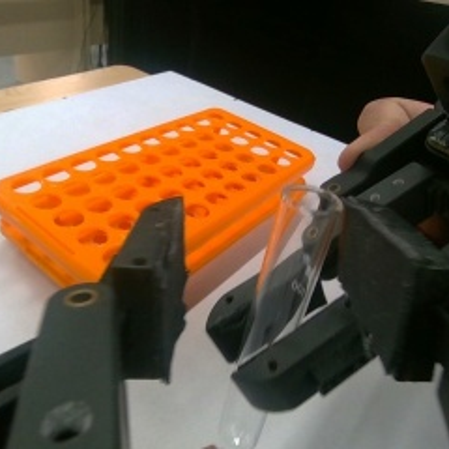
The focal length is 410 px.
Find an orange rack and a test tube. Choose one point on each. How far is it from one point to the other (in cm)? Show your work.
Orange rack: at (206, 158), depth ≈ 34.3 cm
Test tube: at (305, 225), depth ≈ 9.4 cm
Offset in the image plane ≈ 6.5 cm
Depth offset = 34.3 - 9.4 = 24.9 cm
Straight-line distance = √(offset in the image plane² + depth offset²) = √(6.5² + 24.9²) = 25.7 cm
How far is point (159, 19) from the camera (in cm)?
136.3
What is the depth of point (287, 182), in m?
0.33
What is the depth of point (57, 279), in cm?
25.0
